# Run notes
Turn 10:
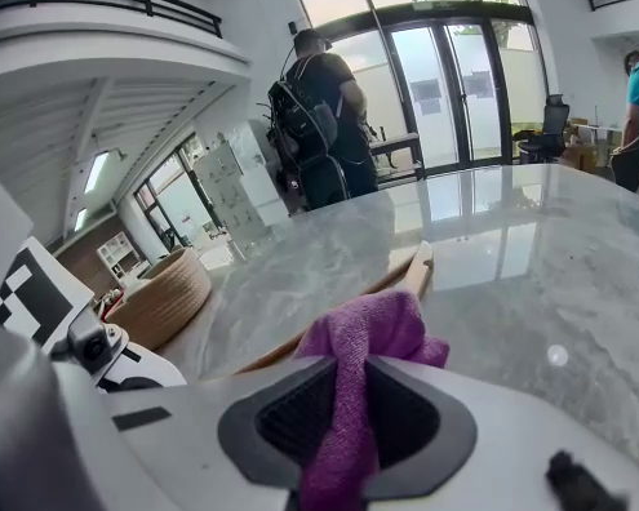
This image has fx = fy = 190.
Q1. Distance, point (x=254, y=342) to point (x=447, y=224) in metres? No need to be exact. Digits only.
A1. 0.31

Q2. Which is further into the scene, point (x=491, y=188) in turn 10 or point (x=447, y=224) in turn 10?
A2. point (x=491, y=188) in turn 10

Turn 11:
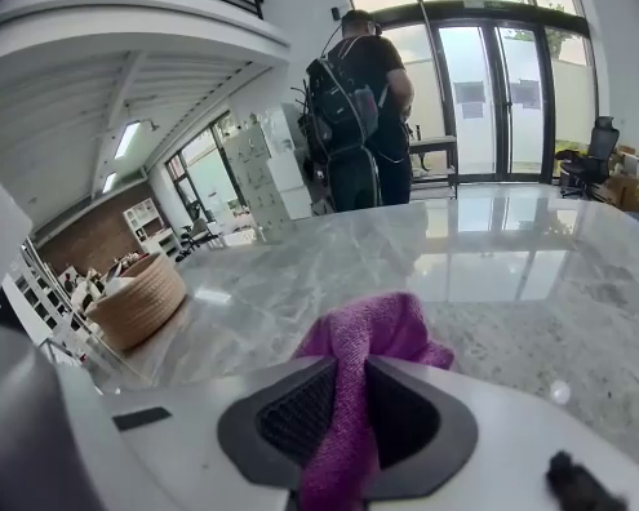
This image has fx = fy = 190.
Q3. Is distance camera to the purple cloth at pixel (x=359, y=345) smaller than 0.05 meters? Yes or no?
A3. No.

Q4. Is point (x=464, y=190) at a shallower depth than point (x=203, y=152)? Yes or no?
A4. Yes.

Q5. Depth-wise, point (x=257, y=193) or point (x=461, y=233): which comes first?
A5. point (x=461, y=233)

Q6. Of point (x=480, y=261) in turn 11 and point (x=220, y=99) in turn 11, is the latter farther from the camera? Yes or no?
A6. Yes.

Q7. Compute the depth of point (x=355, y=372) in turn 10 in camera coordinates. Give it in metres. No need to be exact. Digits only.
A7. 0.10

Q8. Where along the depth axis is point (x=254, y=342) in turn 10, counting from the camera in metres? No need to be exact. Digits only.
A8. 0.21

